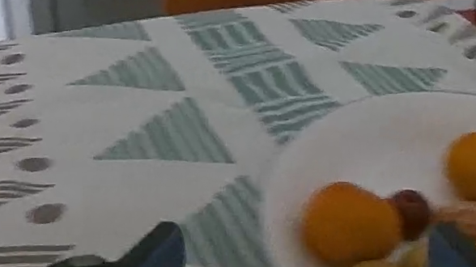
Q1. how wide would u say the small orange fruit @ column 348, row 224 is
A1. 4.2cm.

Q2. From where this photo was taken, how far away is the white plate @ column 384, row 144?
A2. 32.3cm.

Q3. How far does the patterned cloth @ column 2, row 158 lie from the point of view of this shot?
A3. 31.3cm.

